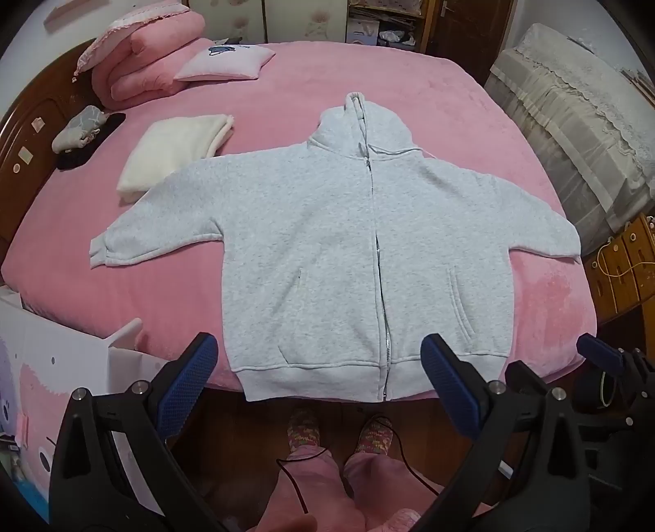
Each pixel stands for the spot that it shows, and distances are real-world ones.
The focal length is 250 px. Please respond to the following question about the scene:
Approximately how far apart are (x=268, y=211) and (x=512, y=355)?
63.5 cm

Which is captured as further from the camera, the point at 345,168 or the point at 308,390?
the point at 345,168

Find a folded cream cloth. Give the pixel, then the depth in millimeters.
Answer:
(172,152), 560 millimeters

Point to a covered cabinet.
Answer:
[573,135]

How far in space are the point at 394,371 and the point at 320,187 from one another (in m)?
0.43

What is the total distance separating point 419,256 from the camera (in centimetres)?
53.1

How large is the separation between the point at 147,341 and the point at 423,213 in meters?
0.69

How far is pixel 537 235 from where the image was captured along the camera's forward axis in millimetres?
540

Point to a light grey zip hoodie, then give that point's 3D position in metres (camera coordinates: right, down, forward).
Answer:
(328,246), at (0.009, -0.046, 0.514)

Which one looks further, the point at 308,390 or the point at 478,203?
the point at 478,203

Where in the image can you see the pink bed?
[430, 102]

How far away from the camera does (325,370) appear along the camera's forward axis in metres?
0.42

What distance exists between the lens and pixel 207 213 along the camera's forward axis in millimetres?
510

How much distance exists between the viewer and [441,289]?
0.50 meters

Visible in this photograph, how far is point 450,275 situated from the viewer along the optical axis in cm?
50.8

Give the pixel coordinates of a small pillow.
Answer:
[225,61]

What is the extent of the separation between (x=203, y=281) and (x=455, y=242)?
0.57 metres

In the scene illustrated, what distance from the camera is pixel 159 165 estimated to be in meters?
0.54

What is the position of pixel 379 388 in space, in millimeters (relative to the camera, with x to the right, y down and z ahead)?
(106, 227, 431)

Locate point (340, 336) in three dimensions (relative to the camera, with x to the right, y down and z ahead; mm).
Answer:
(30, 125, 453)

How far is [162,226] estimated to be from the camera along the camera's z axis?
491mm
